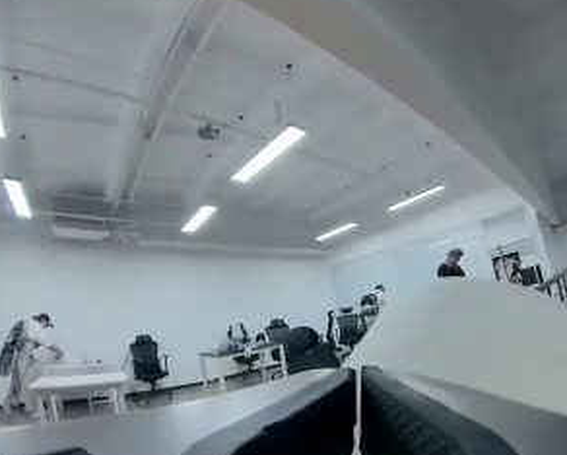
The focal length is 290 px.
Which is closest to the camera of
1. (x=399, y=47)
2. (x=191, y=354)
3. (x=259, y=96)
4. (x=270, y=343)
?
(x=399, y=47)

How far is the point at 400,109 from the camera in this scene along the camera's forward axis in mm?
3767

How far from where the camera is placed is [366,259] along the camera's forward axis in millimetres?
6257

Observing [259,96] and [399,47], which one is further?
[259,96]

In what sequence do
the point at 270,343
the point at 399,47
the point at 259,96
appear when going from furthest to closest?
the point at 270,343 → the point at 259,96 → the point at 399,47

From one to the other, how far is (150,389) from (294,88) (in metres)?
5.865

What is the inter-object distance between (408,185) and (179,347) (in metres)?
5.801

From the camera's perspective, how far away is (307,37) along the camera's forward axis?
3.517 feet

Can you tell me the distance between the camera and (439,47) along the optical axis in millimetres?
1533

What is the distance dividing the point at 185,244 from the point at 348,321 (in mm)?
3727

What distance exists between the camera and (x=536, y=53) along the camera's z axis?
7.469 ft

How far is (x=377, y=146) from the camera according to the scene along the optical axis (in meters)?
4.621

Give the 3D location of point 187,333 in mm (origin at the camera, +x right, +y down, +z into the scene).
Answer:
(-2054, 2178, 6067)

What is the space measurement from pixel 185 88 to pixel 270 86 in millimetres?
996

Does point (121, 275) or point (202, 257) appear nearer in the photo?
point (121, 275)

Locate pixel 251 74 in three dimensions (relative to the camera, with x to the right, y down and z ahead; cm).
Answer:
(-41.8, -172.2, 319.5)

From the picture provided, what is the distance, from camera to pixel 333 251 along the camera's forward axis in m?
6.989

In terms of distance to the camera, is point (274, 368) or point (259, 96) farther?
point (274, 368)

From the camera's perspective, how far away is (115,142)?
394.0 centimetres

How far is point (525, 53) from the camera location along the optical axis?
2320mm

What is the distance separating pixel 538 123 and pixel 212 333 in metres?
7.392

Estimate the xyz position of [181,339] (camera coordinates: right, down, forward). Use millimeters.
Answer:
(-2160, 2273, 5977)

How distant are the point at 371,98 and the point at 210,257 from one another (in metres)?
4.877
